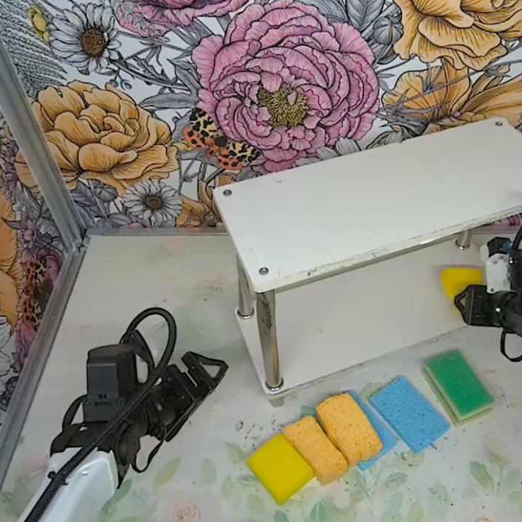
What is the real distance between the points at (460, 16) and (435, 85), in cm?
12.6
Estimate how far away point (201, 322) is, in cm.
109.3
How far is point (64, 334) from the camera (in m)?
1.076
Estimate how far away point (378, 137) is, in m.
1.113
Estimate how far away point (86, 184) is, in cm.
119.3
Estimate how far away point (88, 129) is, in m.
1.092
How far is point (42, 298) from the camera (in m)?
1.159
